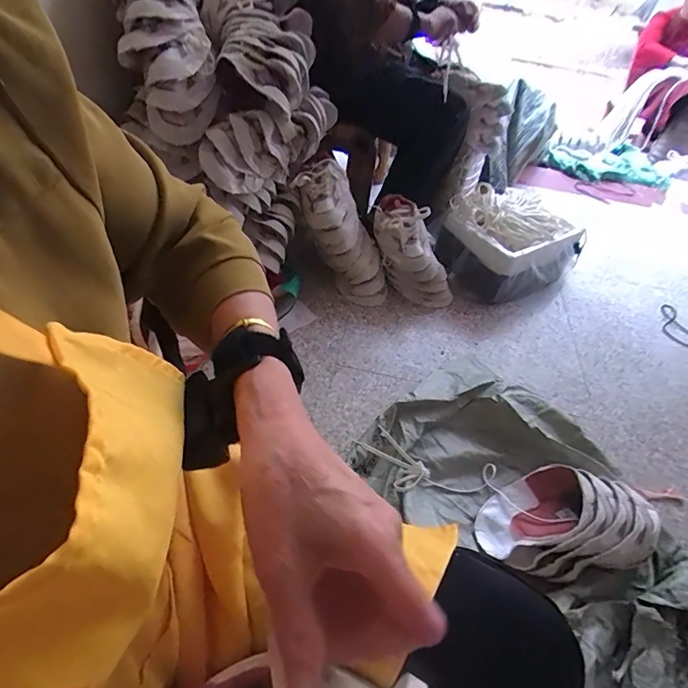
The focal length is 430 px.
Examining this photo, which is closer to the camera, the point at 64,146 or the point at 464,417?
the point at 64,146

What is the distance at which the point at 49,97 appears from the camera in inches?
7.41

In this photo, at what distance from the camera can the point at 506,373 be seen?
889mm

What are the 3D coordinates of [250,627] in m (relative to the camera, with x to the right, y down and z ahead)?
(-0.055, 0.165, 0.252)

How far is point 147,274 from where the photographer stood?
30.5cm

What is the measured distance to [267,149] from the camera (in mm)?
767

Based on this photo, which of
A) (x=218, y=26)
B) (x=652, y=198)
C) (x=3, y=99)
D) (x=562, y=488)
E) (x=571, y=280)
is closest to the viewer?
(x=3, y=99)

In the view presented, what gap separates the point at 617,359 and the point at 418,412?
484mm

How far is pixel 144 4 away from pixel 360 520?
83.7 cm

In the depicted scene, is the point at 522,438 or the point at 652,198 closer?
the point at 522,438

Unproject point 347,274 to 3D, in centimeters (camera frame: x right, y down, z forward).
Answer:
(0.7, -15.4, 96.1)

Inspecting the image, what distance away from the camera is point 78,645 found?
0.504ft

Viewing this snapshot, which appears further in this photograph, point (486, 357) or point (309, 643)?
point (486, 357)

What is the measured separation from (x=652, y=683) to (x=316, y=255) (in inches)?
34.98

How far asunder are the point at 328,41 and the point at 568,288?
768mm

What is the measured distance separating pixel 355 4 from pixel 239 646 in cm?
101.1

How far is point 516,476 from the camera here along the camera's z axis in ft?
2.390

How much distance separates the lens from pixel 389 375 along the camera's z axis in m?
0.878

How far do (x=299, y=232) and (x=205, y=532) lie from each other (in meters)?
0.793

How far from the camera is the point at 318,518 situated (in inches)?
7.63

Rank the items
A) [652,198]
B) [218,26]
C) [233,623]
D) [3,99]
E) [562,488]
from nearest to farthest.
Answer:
[3,99], [233,623], [562,488], [218,26], [652,198]

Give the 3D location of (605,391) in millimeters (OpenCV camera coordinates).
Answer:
(526, 95, 869)

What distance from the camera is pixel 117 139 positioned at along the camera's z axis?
0.256 metres
